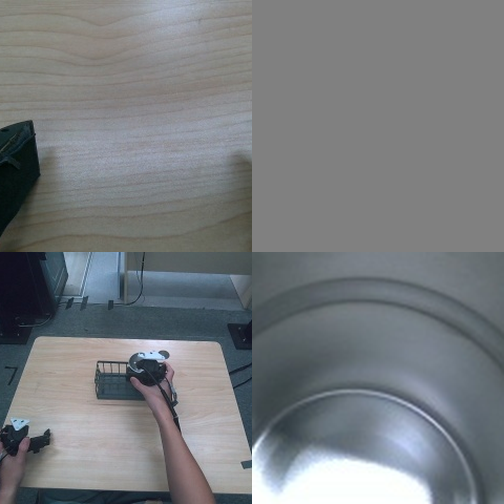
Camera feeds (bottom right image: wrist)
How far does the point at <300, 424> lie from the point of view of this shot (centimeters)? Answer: The estimated depth of the point at <300, 424> from the camera is 10.0 cm.
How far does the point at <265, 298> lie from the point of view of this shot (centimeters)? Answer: The estimated depth of the point at <265, 298> from the camera is 8.2 cm.
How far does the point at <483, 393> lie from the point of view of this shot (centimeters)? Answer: The estimated depth of the point at <483, 393> from the camera is 9.2 cm.
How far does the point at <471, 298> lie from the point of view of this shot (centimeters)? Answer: The estimated depth of the point at <471, 298> from the camera is 8.4 cm.
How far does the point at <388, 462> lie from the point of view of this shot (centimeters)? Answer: The estimated depth of the point at <388, 462> from the camera is 10.1 cm.
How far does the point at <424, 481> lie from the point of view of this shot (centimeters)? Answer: The estimated depth of the point at <424, 481> from the camera is 10.0 cm.
